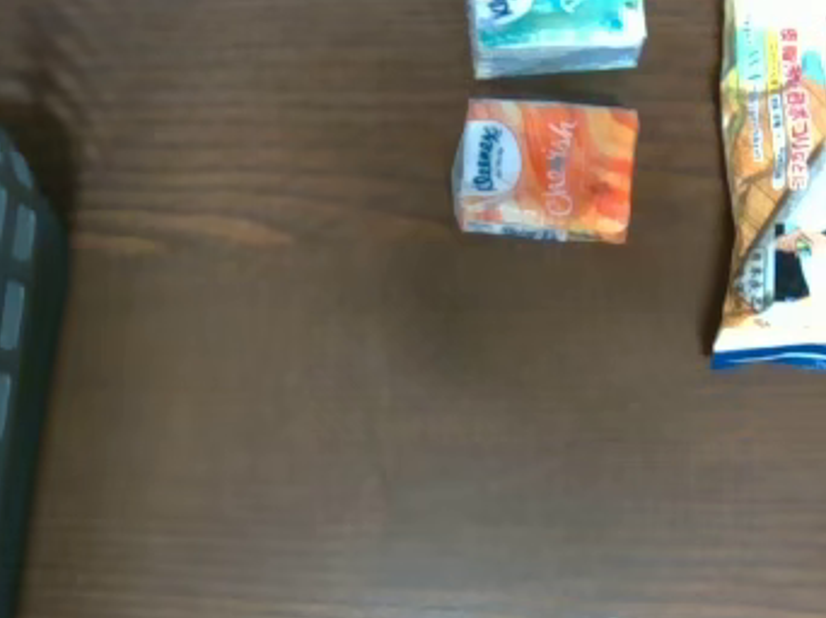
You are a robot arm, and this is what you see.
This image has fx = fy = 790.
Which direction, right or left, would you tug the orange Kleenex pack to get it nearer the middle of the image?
Left.
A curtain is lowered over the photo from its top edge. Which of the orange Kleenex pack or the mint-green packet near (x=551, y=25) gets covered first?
The mint-green packet.
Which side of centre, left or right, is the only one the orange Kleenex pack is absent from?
Left.
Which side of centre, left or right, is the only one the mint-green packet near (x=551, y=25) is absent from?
Left.
